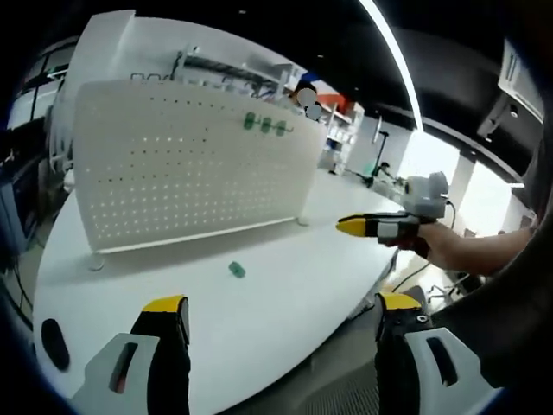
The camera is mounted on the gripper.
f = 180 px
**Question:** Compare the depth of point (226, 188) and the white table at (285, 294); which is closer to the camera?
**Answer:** The white table at (285, 294) is nearer the lens.

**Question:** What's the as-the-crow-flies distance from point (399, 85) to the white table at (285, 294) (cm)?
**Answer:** Approximately 413.3 centimetres.

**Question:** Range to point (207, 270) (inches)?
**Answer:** I'd say 14.8 inches.

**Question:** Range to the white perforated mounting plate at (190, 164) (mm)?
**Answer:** It's about 356 millimetres away.

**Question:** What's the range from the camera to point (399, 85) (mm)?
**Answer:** That's 2414 millimetres.

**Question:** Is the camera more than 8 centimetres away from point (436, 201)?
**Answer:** Yes.

